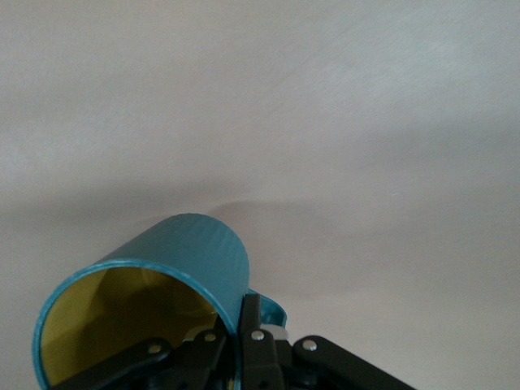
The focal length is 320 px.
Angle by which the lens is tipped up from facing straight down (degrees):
12°
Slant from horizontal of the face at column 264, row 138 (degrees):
0°
